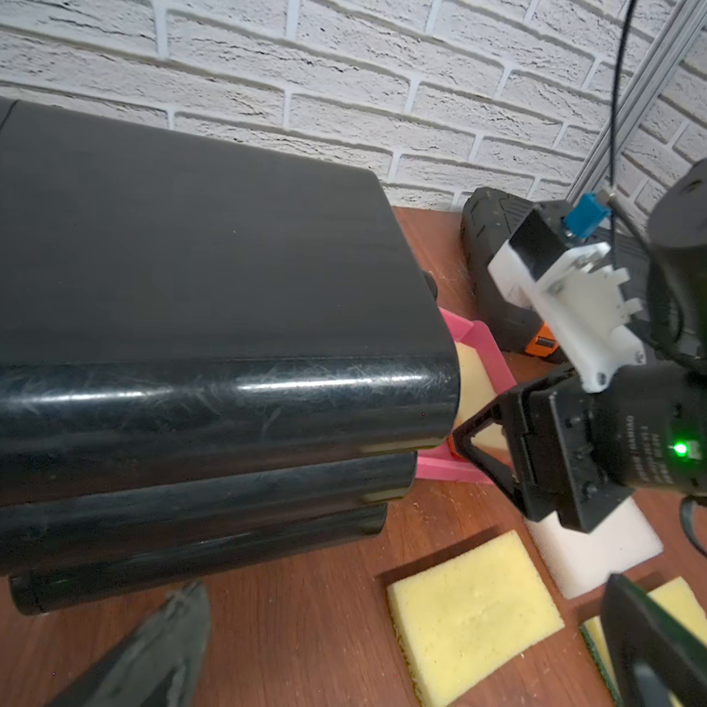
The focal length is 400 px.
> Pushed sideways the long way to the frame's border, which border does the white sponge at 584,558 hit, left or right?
Left.
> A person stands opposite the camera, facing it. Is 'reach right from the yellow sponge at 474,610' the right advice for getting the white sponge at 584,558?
No.
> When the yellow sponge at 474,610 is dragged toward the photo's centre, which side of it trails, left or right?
Right.
